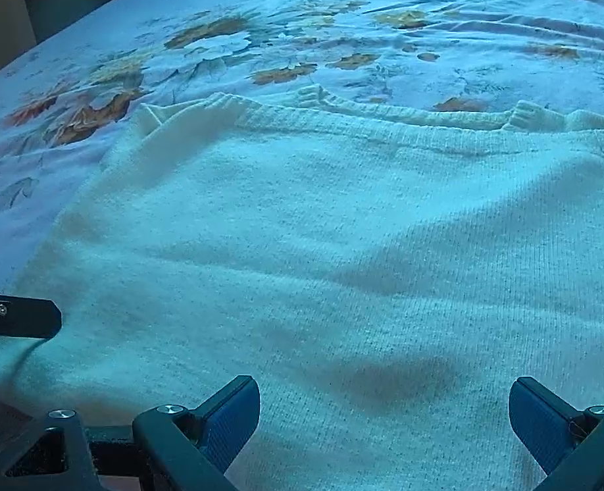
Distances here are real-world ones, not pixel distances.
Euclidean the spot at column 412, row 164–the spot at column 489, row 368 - 6.2 inches
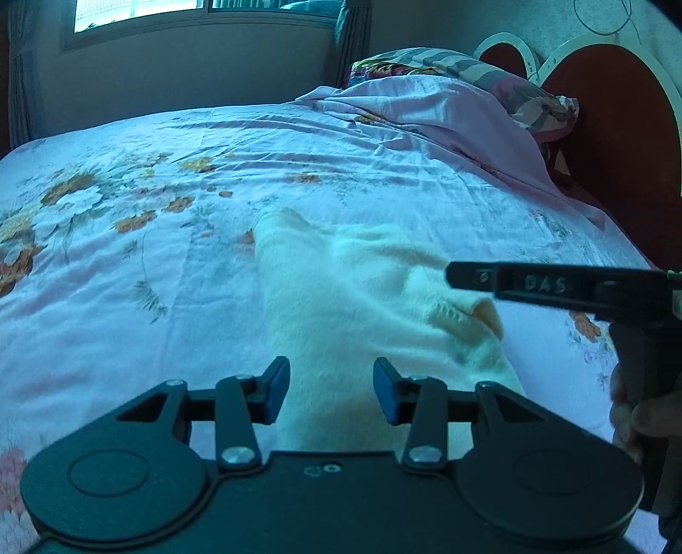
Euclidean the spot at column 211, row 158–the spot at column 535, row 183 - 30.1 inches
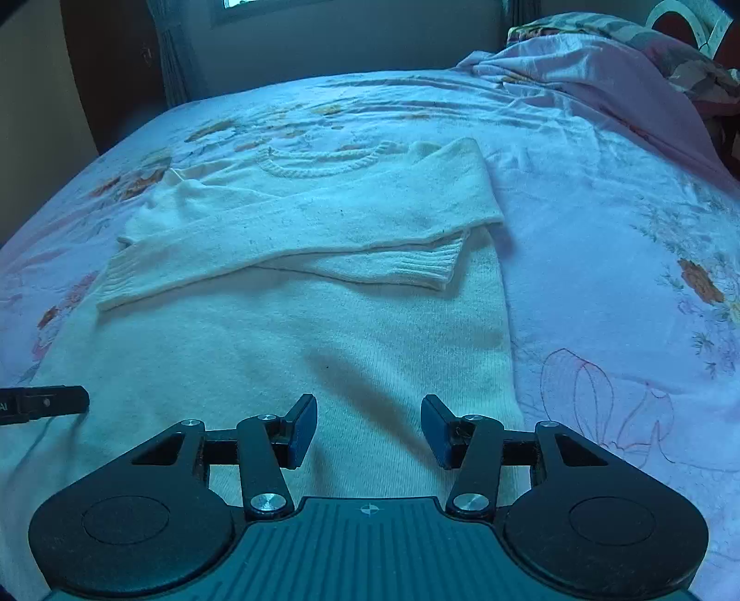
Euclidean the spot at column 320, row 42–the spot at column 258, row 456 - 79.5 inches
